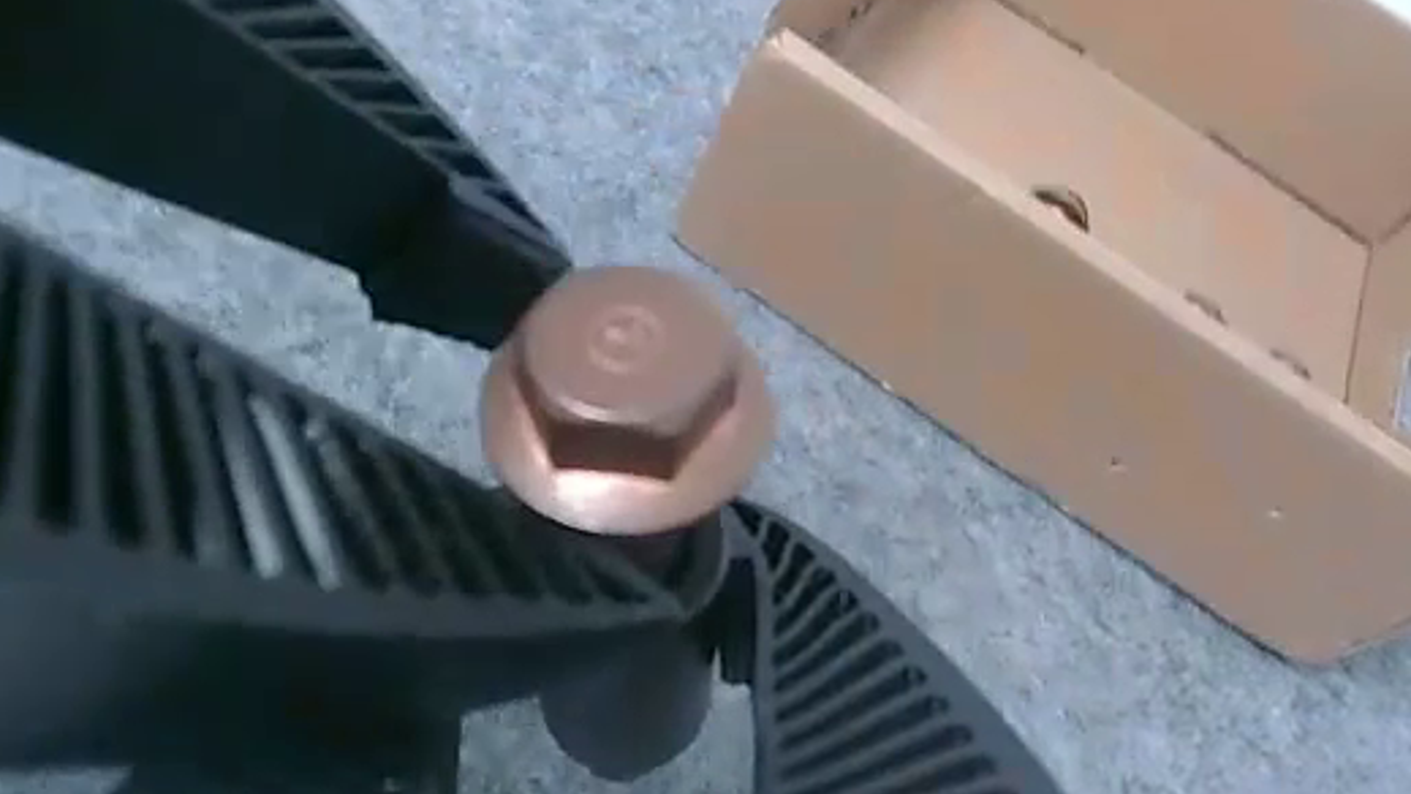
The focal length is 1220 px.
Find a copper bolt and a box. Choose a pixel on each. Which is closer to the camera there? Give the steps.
Copper bolt: pixel (626, 395), depth ≈ 7.5 cm
Box: pixel (1096, 172), depth ≈ 38.5 cm
Compare the depths: 7.5 < 38.5
Closer to the camera: copper bolt
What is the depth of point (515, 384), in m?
0.080
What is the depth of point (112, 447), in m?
0.071
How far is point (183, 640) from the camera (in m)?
0.069
